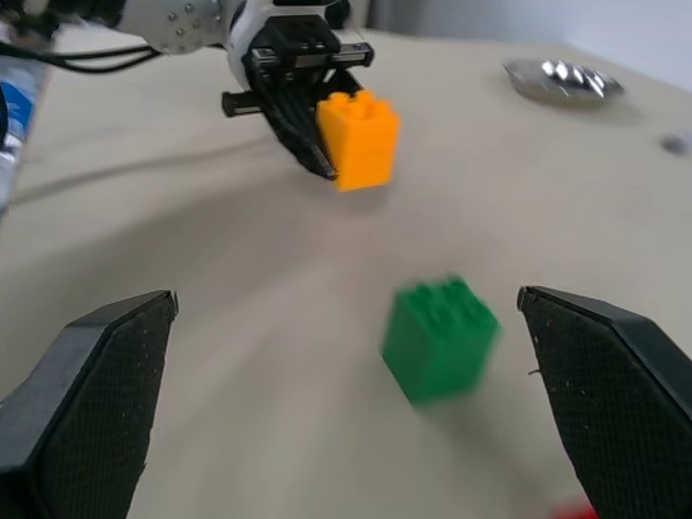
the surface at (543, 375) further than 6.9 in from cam No.
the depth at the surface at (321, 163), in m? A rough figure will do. Approximately 0.31 m.
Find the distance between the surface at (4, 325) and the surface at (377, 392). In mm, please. Approximately 168 mm.
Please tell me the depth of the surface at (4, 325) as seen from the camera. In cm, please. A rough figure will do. Approximately 22 cm.
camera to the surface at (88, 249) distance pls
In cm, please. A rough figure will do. Approximately 27 cm.
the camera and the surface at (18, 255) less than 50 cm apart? Yes.
